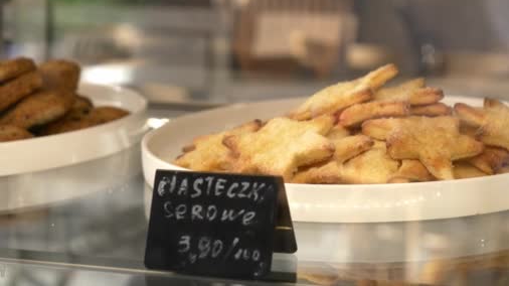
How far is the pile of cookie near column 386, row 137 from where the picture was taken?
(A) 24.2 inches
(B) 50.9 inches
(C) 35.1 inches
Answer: (C)
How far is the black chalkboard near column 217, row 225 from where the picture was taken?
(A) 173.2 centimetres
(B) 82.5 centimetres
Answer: (B)
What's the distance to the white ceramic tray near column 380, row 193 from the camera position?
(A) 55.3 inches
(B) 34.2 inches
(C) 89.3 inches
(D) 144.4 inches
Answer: (B)
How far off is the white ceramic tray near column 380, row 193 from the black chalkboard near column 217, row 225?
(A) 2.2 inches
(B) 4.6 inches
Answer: (B)
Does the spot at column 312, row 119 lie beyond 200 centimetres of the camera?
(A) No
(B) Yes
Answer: (A)
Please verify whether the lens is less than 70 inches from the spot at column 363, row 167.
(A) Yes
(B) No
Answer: (A)
